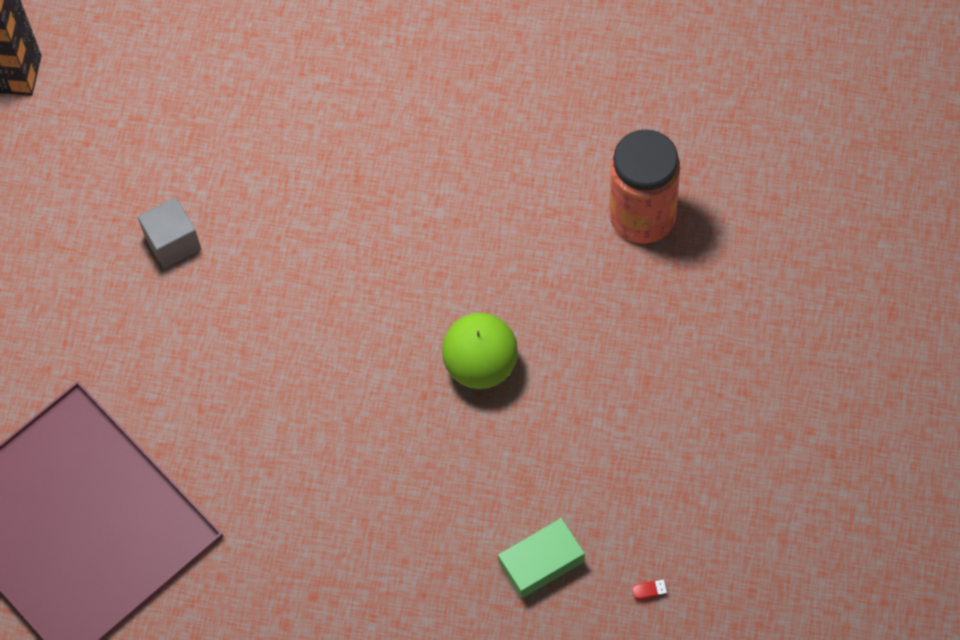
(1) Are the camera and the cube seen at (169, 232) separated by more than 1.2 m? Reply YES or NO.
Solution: YES
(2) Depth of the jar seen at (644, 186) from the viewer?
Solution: around 2.47 m
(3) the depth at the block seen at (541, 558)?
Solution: around 2.41 m
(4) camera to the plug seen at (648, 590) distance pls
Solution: around 2.41 m
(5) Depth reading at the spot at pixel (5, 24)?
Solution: around 2.57 m
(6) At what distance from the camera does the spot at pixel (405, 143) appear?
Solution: around 2.65 m
